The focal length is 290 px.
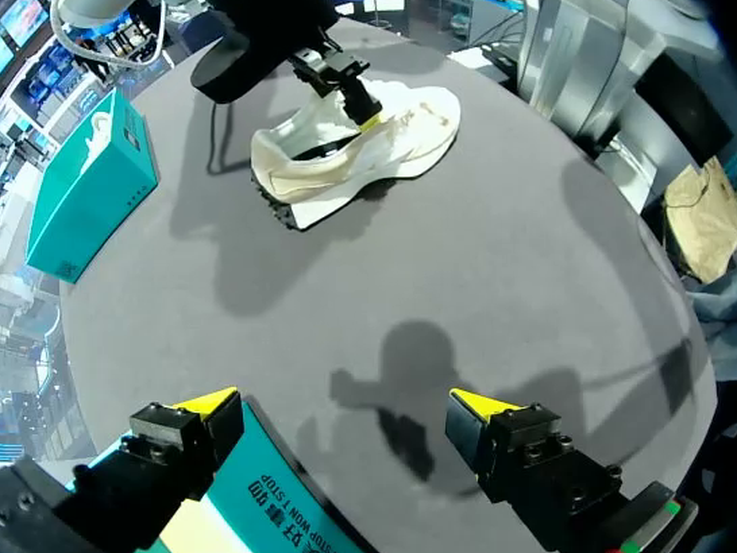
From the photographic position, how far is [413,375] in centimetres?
27.0

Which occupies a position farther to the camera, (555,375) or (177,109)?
(177,109)

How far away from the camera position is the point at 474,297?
0.953 feet

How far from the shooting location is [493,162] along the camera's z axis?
344mm

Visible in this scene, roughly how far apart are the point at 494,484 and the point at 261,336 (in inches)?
11.03

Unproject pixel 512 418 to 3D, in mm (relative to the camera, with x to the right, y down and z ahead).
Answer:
(43, 41, 69)

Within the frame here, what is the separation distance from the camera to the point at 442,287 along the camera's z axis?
0.297 m

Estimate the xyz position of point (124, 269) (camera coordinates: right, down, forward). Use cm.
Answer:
(-40.0, -1.9, 34.4)

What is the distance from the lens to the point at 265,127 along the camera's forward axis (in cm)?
40.1

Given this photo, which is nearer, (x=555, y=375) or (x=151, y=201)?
(x=555, y=375)

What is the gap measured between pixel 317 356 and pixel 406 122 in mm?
278

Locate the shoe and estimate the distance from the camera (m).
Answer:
(394,139), 0.293 m

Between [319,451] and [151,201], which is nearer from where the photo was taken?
[319,451]

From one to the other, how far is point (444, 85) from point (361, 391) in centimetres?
48.9

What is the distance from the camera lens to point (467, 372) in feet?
0.873

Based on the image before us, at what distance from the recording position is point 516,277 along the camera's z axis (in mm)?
293

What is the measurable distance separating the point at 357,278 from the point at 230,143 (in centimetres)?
32.5

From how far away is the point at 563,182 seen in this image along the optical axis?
1.078ft
